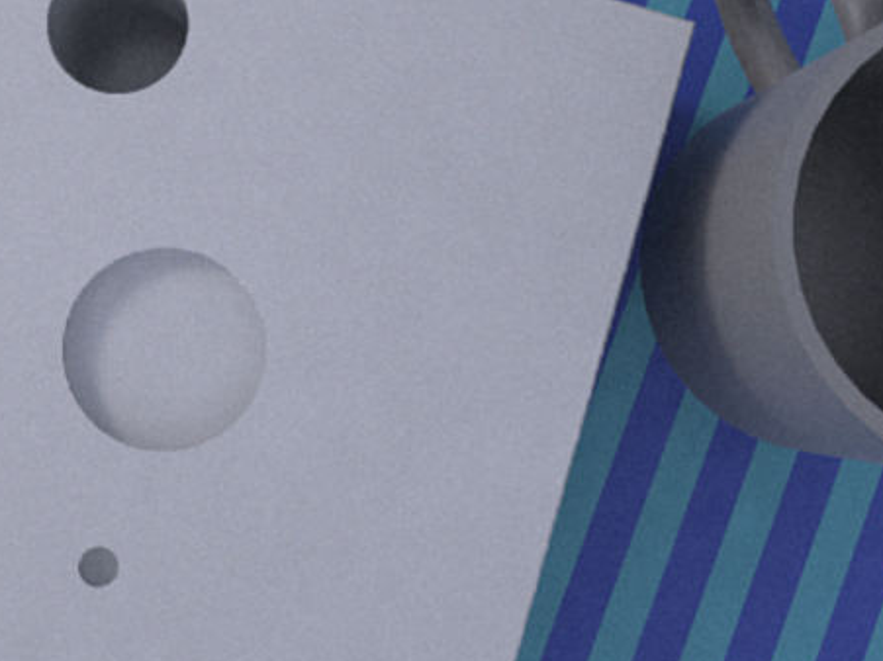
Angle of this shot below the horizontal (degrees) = 85
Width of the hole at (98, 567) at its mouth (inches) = 0.3
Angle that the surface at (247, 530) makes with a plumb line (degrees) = 90
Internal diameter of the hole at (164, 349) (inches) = 1.4
